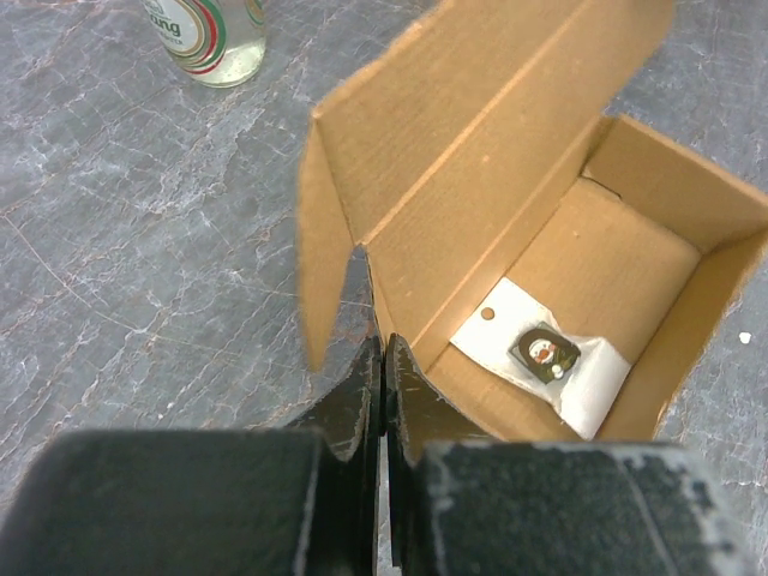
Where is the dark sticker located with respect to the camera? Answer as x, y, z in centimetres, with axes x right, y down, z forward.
(7.9, 3.2, 24.5)
